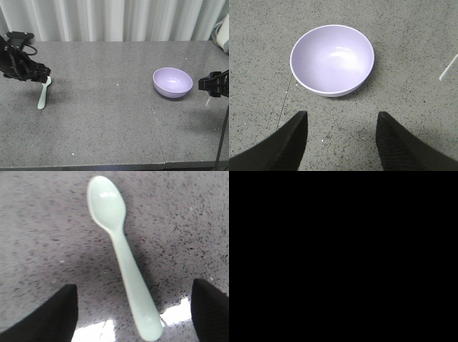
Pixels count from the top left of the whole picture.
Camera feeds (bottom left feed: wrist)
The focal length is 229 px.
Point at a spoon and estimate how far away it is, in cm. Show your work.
Position in the image: (122, 256)
Edges: (95, 176), (155, 340)
Size in the image = sqrt((155 - 95)^2 + (340 - 176)^2) = 175 px
True size: about 16.4 cm
Distance = focal length * true size / size in the image = 229 * 16.4 / 175 = 21.5 cm
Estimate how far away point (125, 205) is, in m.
0.234
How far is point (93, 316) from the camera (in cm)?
21.7
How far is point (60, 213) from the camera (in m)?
0.231
